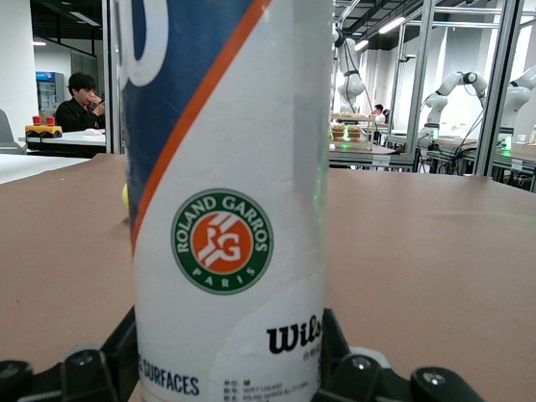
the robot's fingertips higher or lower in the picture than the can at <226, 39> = Lower.
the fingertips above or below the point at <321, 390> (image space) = Above.
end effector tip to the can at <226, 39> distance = 12 cm.
